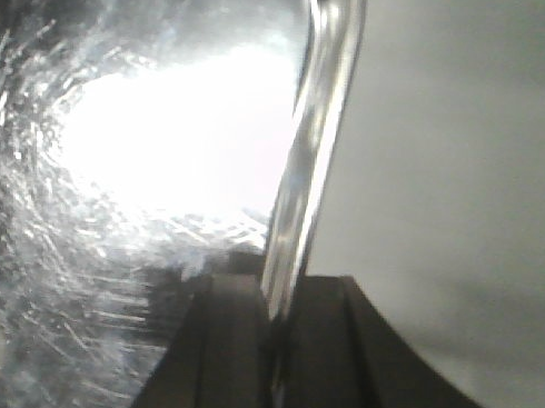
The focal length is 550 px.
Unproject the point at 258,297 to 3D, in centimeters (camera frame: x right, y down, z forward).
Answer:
(-0.3, 1.8, 10.5)

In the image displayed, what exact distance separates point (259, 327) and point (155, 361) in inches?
2.68

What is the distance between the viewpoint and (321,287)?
0.345ft

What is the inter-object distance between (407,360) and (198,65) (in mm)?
95

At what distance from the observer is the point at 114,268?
151 mm

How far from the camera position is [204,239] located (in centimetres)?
14.8

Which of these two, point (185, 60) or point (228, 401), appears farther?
point (185, 60)

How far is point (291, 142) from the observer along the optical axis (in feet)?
0.48

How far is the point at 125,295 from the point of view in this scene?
152mm

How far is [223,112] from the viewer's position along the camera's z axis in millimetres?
145

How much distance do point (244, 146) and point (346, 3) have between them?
0.04 m

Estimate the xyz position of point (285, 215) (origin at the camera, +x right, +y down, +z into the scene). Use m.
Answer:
(0.003, 0.003, 0.144)

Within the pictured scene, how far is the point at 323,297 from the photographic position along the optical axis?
0.334ft

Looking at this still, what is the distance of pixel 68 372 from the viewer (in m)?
0.16

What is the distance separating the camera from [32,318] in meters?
0.15

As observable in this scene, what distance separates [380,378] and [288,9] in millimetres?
97

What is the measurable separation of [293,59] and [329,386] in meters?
0.09

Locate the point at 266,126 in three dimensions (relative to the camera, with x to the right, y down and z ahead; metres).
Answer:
(-0.002, -0.021, 0.144)

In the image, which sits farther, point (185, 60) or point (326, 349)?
point (185, 60)

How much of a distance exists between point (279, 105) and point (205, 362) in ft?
0.25

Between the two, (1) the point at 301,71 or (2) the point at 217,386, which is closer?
(2) the point at 217,386
